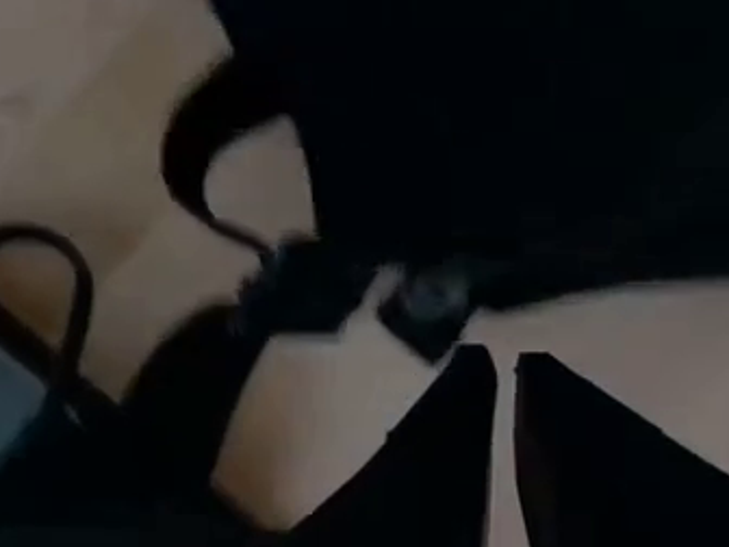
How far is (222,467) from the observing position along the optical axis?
0.834 feet

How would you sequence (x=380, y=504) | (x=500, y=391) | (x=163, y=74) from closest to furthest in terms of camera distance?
1. (x=380, y=504)
2. (x=500, y=391)
3. (x=163, y=74)

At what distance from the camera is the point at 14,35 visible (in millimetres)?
230

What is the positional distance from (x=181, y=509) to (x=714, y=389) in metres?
0.182

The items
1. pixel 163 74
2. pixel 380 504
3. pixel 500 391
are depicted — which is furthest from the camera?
pixel 163 74

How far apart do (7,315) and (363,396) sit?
0.398 ft

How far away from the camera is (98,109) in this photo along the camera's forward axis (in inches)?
9.17

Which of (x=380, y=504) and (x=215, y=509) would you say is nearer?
(x=380, y=504)

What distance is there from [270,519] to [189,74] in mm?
156

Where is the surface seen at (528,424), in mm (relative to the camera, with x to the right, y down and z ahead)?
(20, 18, 83)

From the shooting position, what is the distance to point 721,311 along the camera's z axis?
0.774ft

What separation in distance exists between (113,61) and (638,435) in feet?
0.689

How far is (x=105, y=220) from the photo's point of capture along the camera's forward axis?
0.784ft

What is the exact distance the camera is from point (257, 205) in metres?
0.236

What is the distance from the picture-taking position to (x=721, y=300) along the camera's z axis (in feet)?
0.772

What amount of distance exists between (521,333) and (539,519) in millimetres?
162

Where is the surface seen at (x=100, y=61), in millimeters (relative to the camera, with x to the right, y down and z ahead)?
(-84, -68, 230)

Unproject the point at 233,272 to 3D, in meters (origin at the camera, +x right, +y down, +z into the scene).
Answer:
(-0.043, -0.001, 0.241)

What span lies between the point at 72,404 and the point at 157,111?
0.098 metres

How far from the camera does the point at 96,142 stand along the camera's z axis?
235 mm

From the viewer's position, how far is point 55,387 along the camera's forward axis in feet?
0.769

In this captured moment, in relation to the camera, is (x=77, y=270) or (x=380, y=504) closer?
(x=380, y=504)
